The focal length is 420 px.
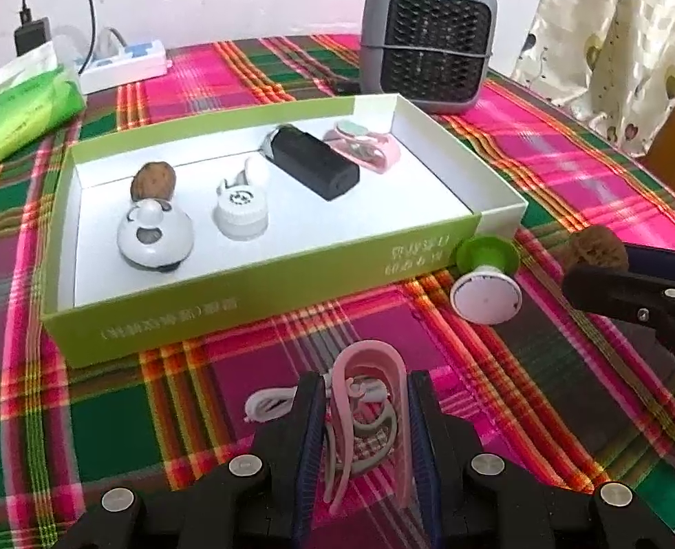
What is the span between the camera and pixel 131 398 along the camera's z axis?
15.5 cm

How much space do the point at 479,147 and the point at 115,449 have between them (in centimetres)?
33.1

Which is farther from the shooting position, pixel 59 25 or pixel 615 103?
pixel 615 103

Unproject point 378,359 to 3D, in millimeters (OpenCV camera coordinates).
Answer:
(12, 25, 122)

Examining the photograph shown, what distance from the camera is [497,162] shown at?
1.038 ft

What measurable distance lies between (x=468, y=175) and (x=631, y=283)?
144 millimetres

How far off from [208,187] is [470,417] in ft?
0.655

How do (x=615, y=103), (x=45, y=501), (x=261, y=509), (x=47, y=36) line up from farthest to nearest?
1. (x=615, y=103)
2. (x=47, y=36)
3. (x=45, y=501)
4. (x=261, y=509)

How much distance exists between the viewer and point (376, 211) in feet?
0.824

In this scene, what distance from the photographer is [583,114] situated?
29.04 inches

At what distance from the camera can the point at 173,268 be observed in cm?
20.3

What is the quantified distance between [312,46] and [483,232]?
421 millimetres

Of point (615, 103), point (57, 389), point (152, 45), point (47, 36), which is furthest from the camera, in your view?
point (615, 103)

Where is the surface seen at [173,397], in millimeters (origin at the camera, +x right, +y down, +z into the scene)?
(-67, 50, 158)

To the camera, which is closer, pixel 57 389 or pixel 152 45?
pixel 57 389

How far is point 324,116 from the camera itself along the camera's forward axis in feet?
0.948

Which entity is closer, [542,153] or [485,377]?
[485,377]

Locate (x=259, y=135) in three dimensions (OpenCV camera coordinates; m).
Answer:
(-0.054, -0.095, 0.278)

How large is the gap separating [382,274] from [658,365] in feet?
0.552

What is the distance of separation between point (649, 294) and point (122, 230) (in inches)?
9.08

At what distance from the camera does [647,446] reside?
151 mm

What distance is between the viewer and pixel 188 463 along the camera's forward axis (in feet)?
0.460

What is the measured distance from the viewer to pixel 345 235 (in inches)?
9.21
